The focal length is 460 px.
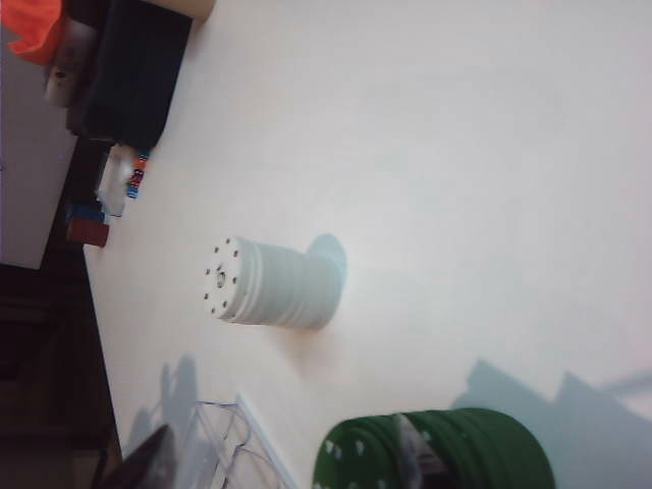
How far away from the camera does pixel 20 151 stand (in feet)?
6.48

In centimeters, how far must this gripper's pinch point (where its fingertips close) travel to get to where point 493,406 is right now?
8.3

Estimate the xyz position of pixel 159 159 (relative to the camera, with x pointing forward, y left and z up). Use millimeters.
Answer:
(567, 210, 102)

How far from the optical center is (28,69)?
6.192ft

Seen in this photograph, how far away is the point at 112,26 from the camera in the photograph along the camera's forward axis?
517mm

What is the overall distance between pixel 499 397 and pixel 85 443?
324.5 cm

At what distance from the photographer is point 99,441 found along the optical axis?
2.73m

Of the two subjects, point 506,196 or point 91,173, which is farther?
point 91,173

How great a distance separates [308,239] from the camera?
0.26 metres

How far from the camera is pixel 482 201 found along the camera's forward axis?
169 millimetres

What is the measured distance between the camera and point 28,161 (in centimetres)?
200.2

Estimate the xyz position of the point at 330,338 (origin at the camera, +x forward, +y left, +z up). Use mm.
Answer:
(226, 1, -47)

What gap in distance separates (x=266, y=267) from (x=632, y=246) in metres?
0.13

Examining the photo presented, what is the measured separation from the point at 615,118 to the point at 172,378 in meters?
0.36

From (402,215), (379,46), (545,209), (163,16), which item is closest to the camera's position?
(545,209)

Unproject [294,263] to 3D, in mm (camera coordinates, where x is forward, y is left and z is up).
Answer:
(214, 17, -9)

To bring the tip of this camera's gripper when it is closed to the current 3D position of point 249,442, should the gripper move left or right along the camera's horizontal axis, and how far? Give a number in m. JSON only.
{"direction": "left", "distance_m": 0.038}

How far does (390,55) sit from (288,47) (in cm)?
12.7

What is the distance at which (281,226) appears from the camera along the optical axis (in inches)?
11.33

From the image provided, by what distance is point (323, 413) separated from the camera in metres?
0.22

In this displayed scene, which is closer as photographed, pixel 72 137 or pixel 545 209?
pixel 545 209

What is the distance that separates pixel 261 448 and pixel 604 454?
0.596 feet

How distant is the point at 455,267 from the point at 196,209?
0.30 metres

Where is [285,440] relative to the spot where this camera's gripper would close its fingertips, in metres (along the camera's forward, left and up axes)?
(0.142, 0.015, -0.064)

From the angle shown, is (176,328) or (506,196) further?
(176,328)

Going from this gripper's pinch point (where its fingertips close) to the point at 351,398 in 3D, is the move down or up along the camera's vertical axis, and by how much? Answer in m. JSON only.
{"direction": "down", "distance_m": 0.031}

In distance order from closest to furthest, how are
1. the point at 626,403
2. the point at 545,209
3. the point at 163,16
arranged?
the point at 626,403 < the point at 545,209 < the point at 163,16
